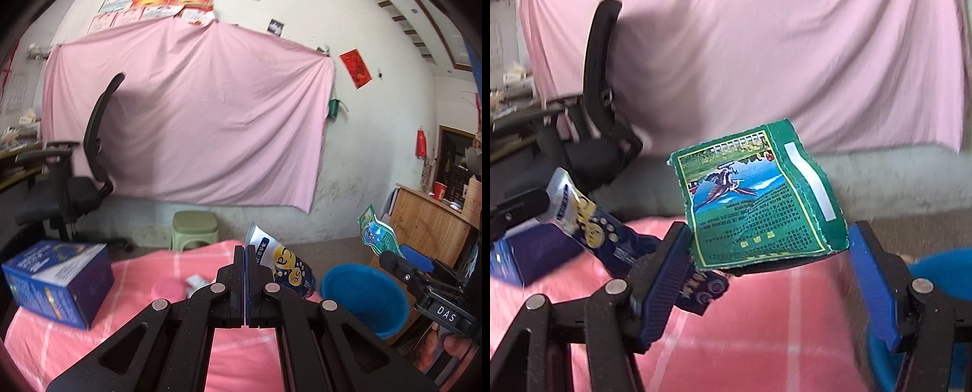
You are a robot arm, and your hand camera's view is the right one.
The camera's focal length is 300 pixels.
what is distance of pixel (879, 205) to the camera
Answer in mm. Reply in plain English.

Relative to the camera, pixel (879, 205) sits at a depth of 1119 millimeters.

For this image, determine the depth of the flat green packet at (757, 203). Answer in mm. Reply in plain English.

The scene depth at the flat green packet at (757, 203) is 125 millimeters.

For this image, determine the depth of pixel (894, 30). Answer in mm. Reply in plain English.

The picture puts pixel (894, 30) at a depth of 746 millimeters.

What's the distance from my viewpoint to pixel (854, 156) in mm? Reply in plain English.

Pixel (854, 156) lies at roughly 1046 millimeters from the camera.

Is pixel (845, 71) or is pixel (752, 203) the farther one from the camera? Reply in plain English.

Looking at pixel (845, 71) and pixel (752, 203), the one further back is pixel (845, 71).

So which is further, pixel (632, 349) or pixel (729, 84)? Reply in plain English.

From the camera's viewpoint, the farther of pixel (632, 349) and pixel (729, 84) is pixel (729, 84).

